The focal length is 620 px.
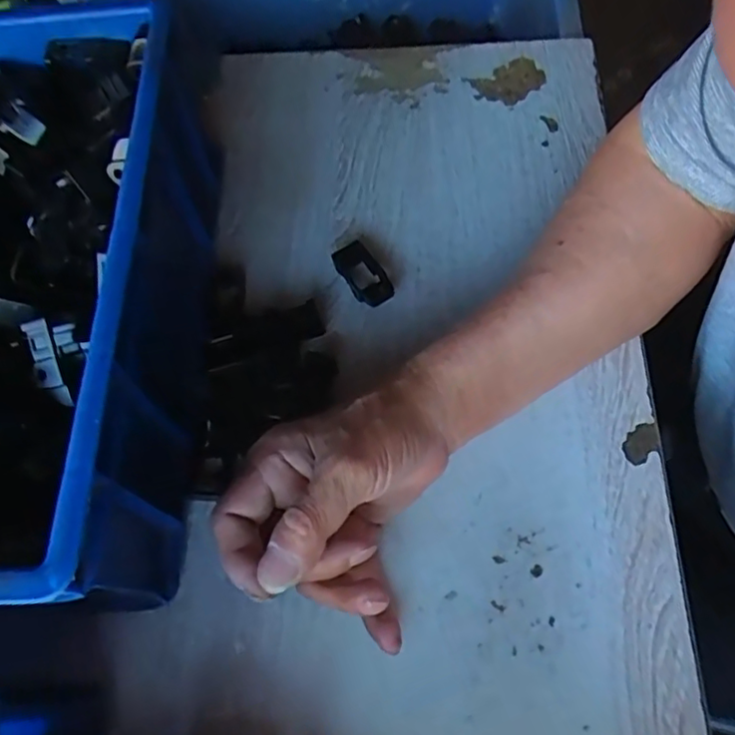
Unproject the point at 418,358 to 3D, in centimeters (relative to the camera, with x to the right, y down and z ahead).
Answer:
(2.7, -0.5, 33.3)

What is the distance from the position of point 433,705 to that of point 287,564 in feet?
0.384

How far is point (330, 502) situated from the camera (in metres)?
0.283

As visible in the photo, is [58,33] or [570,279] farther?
[58,33]

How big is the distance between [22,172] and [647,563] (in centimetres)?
41.5

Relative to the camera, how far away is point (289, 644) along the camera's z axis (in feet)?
1.107

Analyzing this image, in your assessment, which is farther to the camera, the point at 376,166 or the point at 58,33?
the point at 376,166

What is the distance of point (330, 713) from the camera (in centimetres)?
32.1

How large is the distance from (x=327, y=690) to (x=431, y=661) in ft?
0.181

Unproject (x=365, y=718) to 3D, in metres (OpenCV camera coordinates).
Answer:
(-0.001, 0.176, 0.319)

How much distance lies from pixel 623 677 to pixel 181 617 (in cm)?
23.3

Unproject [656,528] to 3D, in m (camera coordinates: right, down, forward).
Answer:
(0.160, 0.089, 0.345)

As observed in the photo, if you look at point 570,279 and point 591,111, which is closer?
point 570,279

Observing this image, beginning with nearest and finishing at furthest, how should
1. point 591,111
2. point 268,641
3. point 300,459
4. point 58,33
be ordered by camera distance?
point 300,459, point 268,641, point 58,33, point 591,111

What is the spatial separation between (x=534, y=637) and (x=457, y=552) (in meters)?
0.057

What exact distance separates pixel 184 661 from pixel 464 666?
0.481 feet

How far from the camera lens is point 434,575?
345 mm

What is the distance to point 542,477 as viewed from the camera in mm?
362

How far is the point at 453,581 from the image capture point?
34.3 centimetres

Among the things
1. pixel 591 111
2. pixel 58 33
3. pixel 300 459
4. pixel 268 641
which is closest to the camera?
pixel 300 459

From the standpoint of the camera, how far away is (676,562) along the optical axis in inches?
13.25

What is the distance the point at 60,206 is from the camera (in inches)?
14.48

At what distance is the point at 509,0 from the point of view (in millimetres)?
849
